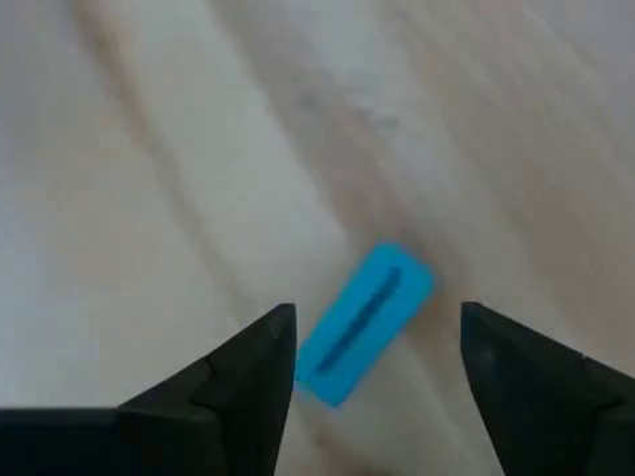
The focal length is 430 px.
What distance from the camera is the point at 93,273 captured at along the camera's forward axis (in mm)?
162

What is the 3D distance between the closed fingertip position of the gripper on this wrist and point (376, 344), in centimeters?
2.7

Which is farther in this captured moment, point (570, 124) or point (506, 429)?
point (570, 124)

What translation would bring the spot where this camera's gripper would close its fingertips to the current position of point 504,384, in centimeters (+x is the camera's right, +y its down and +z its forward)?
(2.2, 0.8, -2.8)

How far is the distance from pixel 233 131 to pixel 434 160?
6.9cm

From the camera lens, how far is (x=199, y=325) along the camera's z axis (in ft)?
0.507

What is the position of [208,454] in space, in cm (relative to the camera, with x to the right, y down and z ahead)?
(-1.4, 2.7, 5.4)

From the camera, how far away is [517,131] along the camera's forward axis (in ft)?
0.431

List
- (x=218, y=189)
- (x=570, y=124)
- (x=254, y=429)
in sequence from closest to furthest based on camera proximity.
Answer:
1. (x=254, y=429)
2. (x=570, y=124)
3. (x=218, y=189)

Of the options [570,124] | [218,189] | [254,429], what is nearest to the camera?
[254,429]

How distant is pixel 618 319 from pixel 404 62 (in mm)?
105

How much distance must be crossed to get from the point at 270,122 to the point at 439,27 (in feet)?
0.206

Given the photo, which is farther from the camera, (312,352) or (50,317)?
(50,317)

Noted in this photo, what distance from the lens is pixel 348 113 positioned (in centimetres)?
14.2

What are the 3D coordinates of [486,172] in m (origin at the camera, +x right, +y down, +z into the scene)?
(0.054, -0.021, 0.134)

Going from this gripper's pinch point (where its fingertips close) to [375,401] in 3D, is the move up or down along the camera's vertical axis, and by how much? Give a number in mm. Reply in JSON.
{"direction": "down", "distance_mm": 35}

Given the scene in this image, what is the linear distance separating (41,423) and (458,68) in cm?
13.8

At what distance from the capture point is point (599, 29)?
126 mm

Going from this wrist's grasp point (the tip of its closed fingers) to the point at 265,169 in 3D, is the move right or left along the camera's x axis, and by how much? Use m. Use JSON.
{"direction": "left", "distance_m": 0.033}

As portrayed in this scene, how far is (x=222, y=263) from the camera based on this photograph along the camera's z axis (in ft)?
0.499

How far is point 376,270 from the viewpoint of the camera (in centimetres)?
13.2

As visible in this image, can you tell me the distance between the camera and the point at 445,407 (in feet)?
0.455

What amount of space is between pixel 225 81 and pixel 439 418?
0.135 m

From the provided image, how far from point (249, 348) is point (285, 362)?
1.5cm

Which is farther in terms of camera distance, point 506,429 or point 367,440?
point 367,440

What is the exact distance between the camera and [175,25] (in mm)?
153

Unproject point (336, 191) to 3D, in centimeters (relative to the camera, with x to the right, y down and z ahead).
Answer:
(0.7, -1.6, 14.3)
